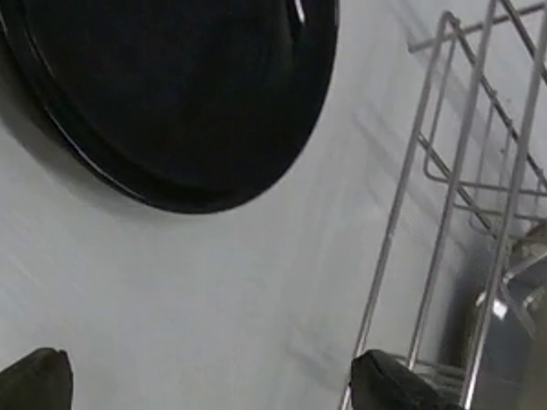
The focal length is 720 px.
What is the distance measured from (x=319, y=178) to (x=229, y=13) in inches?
3.28

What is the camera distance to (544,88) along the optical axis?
0.53 meters

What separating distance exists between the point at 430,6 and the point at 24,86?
25.6 cm

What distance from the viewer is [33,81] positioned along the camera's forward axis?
0.19 m

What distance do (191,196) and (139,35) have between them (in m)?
0.05

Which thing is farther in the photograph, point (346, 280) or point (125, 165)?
point (346, 280)

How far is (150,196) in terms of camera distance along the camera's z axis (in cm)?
21.2

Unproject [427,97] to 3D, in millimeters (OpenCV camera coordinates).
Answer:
(74, -51, 358)

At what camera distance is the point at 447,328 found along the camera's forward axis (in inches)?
16.18

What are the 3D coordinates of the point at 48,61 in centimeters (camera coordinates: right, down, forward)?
(-6.1, -3.8, 19.5)

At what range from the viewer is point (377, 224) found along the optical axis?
0.35 metres

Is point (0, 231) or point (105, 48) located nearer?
point (0, 231)

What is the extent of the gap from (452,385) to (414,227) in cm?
9.7

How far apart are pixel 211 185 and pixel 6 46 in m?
0.08

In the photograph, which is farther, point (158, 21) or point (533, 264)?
point (533, 264)

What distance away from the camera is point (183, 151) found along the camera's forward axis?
0.777ft

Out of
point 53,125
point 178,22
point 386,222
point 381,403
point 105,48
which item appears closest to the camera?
point 381,403

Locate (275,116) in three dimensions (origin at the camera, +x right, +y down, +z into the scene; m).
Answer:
(0.000, -0.032, 0.271)

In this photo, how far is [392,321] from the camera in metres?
0.36

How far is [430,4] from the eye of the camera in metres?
0.39

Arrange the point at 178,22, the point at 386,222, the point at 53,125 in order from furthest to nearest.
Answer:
the point at 386,222 → the point at 178,22 → the point at 53,125

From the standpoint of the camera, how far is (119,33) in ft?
0.72

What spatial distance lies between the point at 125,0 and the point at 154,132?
0.04 metres
